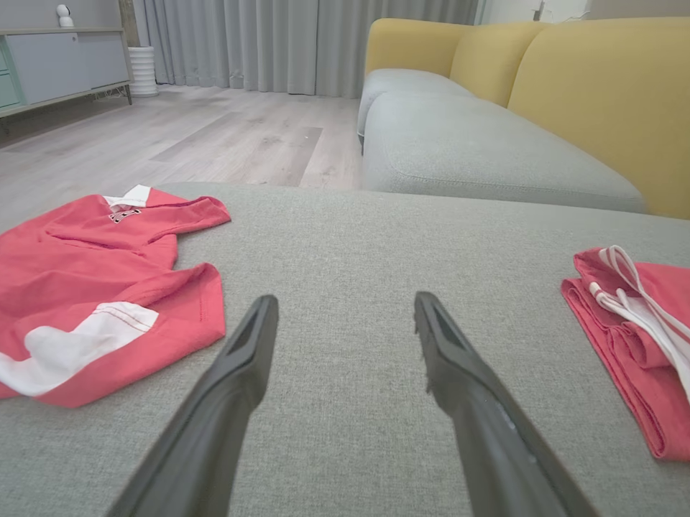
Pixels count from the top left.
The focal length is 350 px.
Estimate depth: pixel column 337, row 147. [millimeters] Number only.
2044
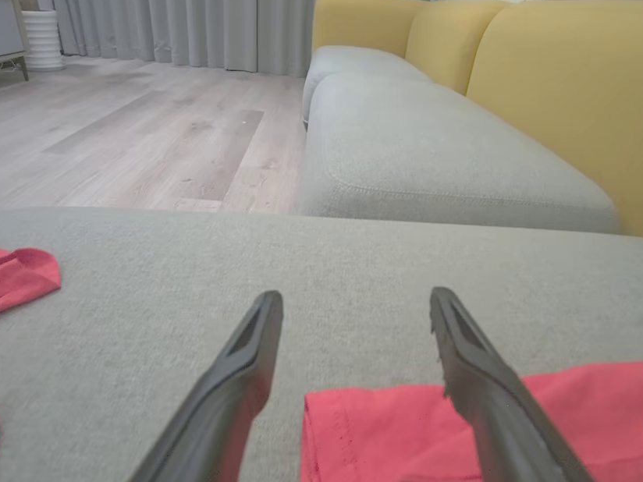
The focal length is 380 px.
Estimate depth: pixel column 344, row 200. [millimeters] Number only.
615
